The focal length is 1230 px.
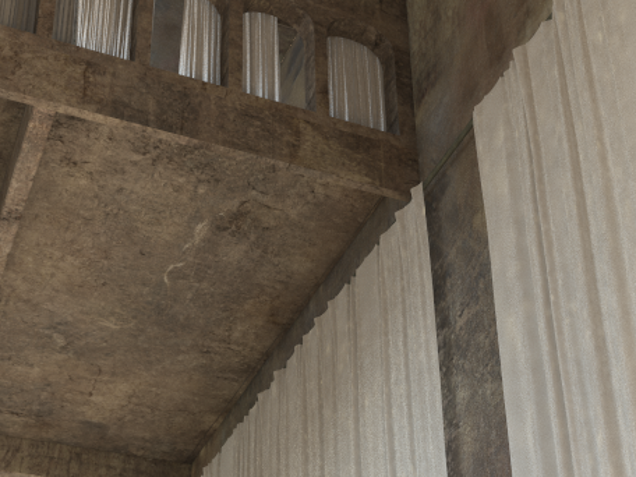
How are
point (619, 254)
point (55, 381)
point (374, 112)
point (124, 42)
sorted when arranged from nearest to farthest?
point (619, 254)
point (124, 42)
point (374, 112)
point (55, 381)

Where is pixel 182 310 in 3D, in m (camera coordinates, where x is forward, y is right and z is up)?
(14.27, -1.58, -0.84)

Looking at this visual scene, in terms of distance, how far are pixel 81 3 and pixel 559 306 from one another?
5.81 m

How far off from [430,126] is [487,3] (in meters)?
1.27

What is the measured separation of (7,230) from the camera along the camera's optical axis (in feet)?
39.8

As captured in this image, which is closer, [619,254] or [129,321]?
[619,254]

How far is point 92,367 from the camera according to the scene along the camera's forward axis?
1526 cm

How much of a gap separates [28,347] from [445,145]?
614 centimetres

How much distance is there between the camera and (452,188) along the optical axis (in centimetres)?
1116

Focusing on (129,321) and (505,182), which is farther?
(129,321)

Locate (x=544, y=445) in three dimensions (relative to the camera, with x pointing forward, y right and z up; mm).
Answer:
(8375, 1575, -1430)

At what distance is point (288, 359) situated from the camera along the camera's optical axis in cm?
1443

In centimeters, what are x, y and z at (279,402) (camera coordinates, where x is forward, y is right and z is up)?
(1381, -44, -185)

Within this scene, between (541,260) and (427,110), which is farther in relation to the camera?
(427,110)

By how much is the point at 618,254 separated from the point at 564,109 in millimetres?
1512

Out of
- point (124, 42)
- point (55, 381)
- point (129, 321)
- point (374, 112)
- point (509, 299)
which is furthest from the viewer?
point (55, 381)

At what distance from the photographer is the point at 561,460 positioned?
8.01 meters

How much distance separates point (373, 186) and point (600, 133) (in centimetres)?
331

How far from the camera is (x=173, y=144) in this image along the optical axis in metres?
12.0

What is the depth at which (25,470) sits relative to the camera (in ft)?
54.0

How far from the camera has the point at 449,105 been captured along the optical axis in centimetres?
1165

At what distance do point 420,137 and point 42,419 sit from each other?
23.4 ft

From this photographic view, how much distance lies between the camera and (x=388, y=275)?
11717mm
